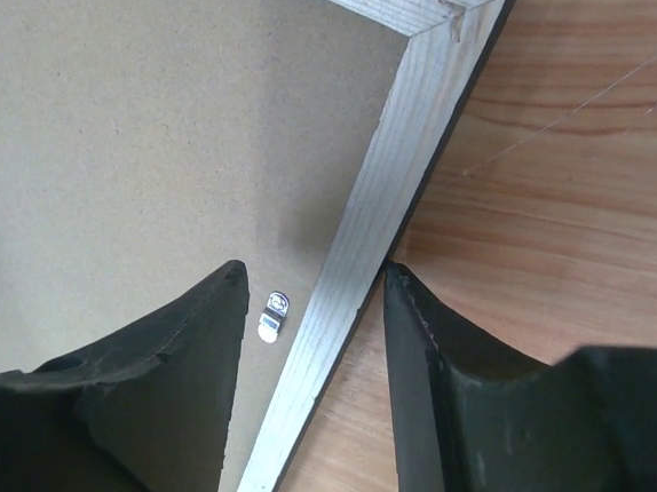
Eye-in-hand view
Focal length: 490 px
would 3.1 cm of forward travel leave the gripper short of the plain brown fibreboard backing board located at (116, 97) yes
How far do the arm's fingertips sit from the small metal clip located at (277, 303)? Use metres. 0.033 m
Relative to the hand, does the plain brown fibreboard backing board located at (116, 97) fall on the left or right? left
